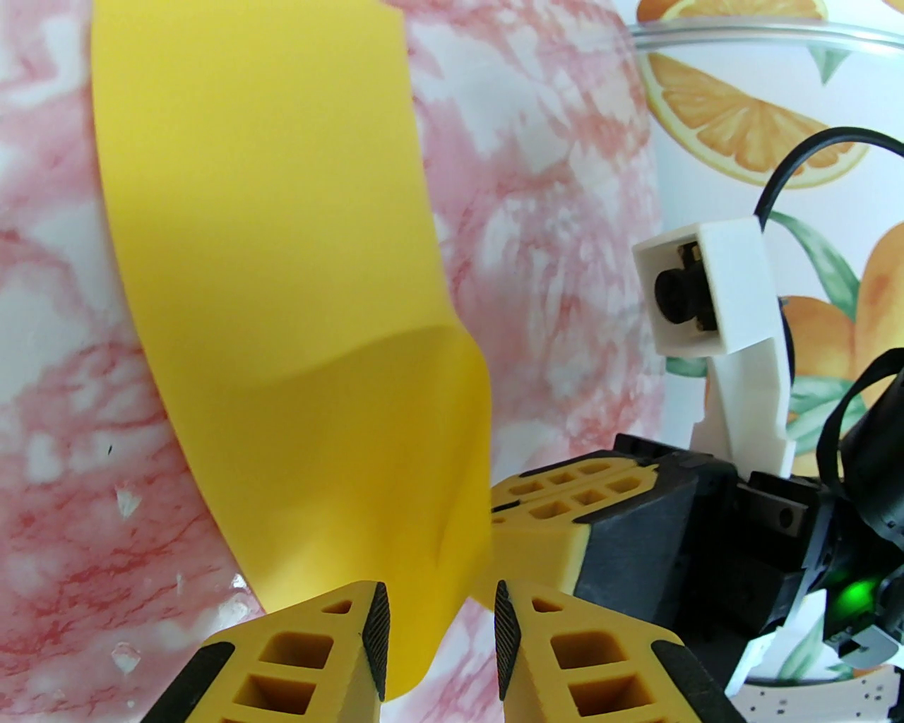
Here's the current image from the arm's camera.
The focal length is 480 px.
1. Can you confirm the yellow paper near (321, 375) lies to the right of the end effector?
Nope.
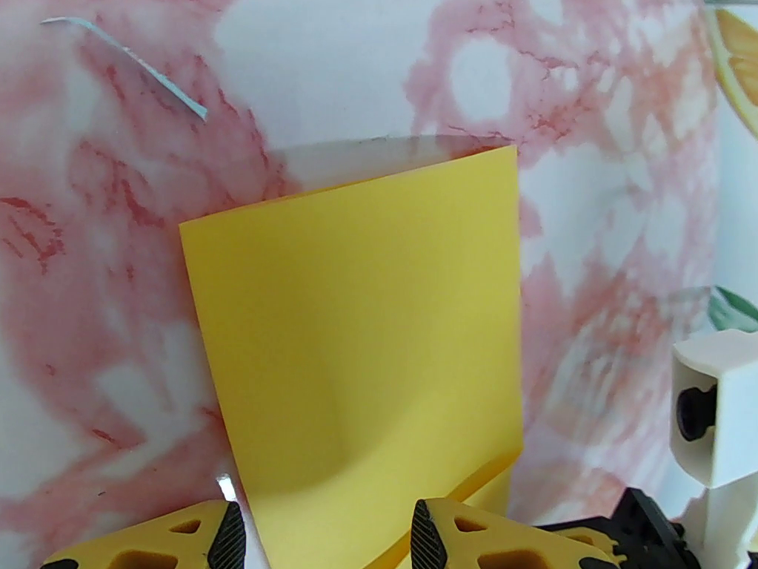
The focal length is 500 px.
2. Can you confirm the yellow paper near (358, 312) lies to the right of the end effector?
Yep.
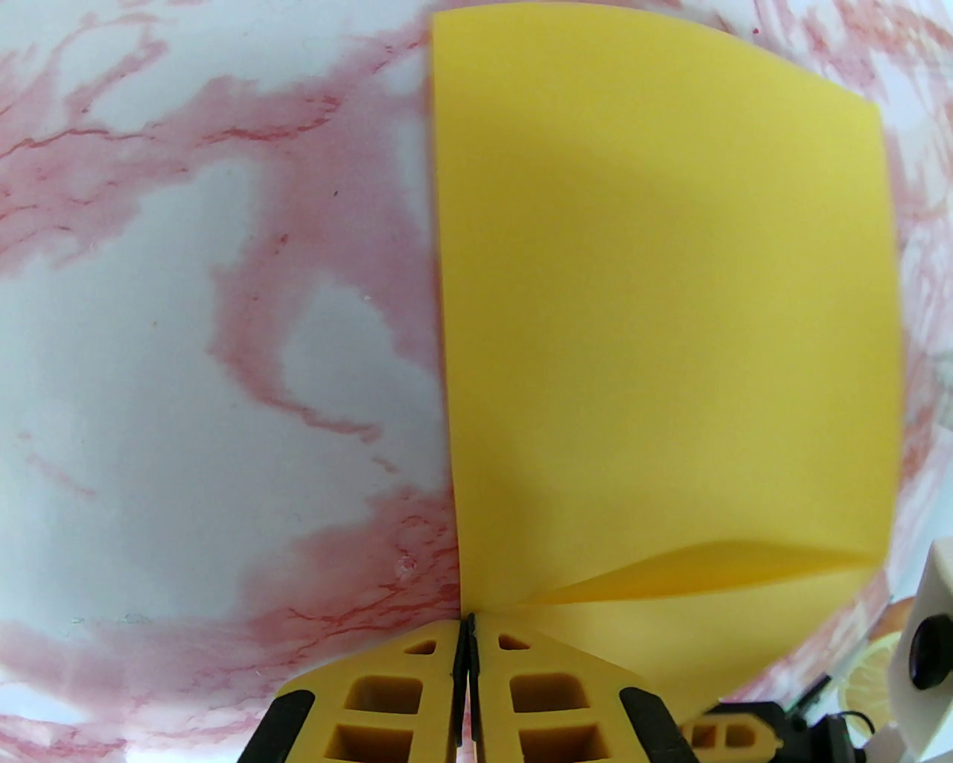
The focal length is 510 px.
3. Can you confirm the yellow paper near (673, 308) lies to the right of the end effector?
Yep.
